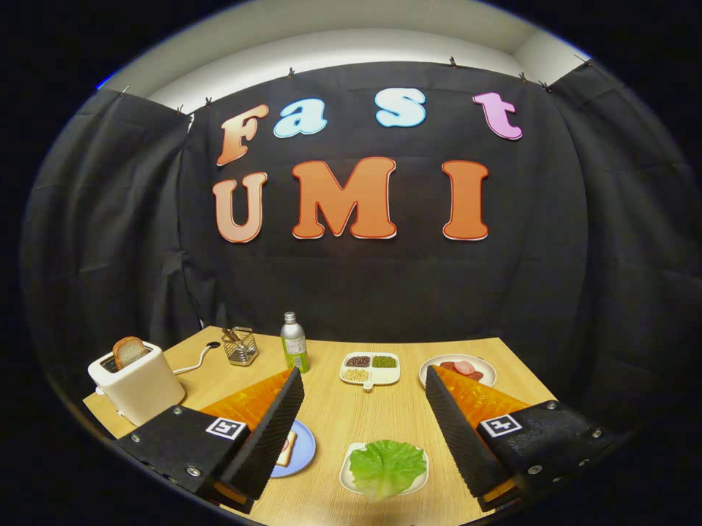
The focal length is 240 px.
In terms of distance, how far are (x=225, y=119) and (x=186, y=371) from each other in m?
1.28

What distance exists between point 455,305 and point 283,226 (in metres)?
0.71

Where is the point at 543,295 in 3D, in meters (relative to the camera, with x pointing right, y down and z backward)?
(0.721, 0.133, -0.680)

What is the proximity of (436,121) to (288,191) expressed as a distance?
62.3 centimetres

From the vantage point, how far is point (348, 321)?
2.893 feet

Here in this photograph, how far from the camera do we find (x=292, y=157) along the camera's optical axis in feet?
2.71

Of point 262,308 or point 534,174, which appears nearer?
point 534,174

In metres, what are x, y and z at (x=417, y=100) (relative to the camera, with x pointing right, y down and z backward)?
(0.233, -0.705, -0.672)

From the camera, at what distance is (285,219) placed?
0.88m

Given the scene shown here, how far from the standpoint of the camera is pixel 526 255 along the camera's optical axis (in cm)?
68.3

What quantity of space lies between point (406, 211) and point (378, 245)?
0.530 ft

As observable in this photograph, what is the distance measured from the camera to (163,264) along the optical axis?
93.4 centimetres

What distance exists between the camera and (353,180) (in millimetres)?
780

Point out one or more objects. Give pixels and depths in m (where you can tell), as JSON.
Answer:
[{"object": "metal bottle", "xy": [293, 342], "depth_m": 0.581}, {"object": "small white tray", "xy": [348, 478]}, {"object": "blue plate", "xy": [301, 447], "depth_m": 0.307}, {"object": "wooden table", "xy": [336, 416], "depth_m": 0.421}, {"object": "white toaster", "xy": [136, 383]}, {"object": "green lettuce leaf", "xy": [387, 467]}]

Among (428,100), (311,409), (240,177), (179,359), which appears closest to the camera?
(311,409)

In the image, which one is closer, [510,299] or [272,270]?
[510,299]

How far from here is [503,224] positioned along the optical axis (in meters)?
0.69

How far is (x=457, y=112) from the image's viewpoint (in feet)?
2.13
